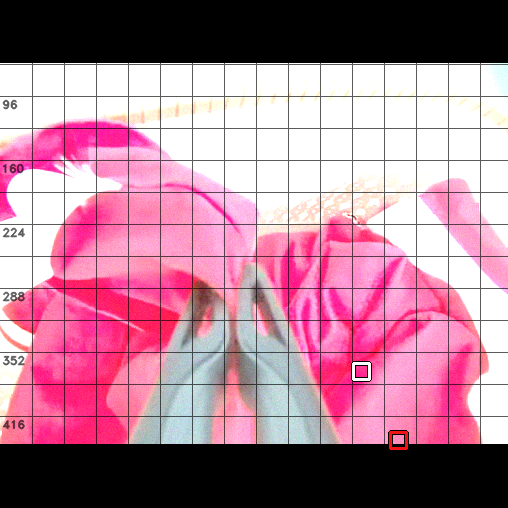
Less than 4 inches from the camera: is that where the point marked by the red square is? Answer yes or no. no
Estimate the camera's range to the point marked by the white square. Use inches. Roughly 8.5 inches from the viewpoint.
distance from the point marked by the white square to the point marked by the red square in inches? roughly 1.2 inches
